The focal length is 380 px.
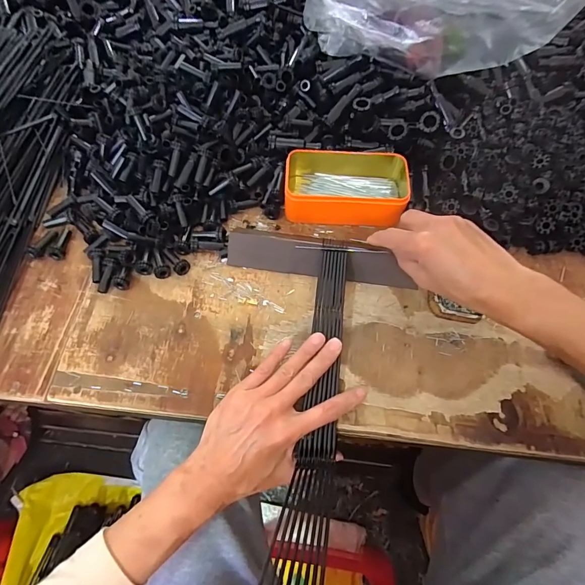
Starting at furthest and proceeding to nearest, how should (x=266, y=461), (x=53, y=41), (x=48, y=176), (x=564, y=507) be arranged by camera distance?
(x=53, y=41) > (x=48, y=176) > (x=564, y=507) > (x=266, y=461)

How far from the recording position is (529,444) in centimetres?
36.2

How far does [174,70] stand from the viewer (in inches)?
18.00

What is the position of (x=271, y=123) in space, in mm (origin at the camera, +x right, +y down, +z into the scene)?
(-27, -219, 495)

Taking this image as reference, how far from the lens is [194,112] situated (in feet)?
1.538

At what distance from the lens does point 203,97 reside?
0.473 metres

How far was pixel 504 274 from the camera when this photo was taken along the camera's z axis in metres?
0.318

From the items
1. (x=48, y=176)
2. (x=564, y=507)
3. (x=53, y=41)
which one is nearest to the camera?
(x=564, y=507)

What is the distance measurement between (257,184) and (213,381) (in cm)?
24.1

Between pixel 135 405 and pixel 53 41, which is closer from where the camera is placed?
pixel 135 405

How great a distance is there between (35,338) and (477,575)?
20.64 inches

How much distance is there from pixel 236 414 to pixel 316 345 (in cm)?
9.9

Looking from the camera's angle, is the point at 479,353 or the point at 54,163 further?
the point at 54,163

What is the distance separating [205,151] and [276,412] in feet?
1.004

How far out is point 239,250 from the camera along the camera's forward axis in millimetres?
435

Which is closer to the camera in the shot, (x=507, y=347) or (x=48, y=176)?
(x=507, y=347)

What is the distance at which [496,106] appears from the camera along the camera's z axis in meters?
0.485

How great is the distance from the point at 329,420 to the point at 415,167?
0.334 m

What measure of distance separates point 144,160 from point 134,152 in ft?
0.067

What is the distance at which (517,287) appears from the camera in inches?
12.39

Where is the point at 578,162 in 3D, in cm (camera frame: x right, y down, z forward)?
(33.4, -15.3, 44.7)

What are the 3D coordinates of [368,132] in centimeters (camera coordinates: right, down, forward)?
(9.4, -19.9, 47.3)

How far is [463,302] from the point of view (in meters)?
0.339
